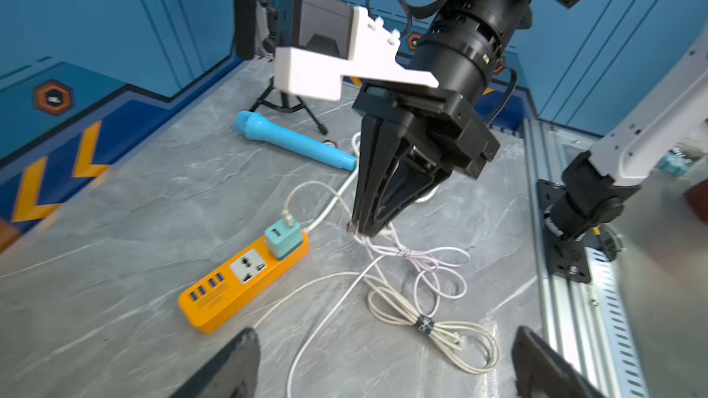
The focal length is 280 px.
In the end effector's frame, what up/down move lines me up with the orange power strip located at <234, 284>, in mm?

Go 171 mm down.

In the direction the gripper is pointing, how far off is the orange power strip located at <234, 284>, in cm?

Roughly 19 cm ahead of the tips.

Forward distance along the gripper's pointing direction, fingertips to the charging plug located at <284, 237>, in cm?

22 cm along the approach axis.

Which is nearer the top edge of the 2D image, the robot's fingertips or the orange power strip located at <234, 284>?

The orange power strip located at <234, 284> is closer to the top edge than the robot's fingertips.

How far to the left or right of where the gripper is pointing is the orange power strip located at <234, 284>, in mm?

My estimate is 189 mm to the left.

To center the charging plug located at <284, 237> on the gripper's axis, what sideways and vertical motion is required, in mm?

It's 128 mm to the left and 122 mm down in the gripper's frame.

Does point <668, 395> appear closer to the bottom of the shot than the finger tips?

Yes.

